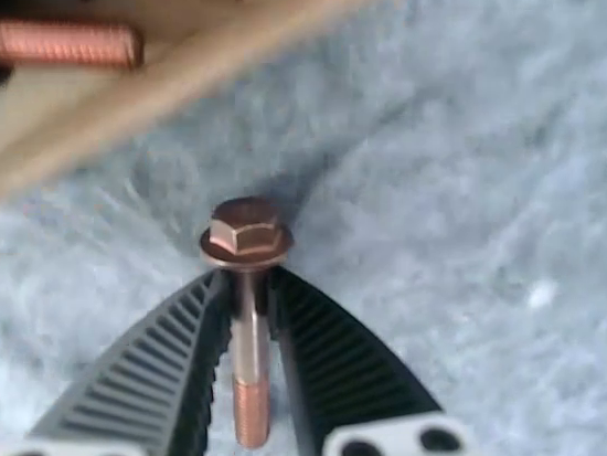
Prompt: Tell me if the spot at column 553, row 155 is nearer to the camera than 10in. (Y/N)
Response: Y

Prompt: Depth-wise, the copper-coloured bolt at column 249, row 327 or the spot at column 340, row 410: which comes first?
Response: spot at column 340, row 410

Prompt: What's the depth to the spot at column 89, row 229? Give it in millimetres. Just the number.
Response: 124

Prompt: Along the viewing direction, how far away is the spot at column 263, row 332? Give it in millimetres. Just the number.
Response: 124

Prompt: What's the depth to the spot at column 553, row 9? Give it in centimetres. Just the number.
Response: 10.9

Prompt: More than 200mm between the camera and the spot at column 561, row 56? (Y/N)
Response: N

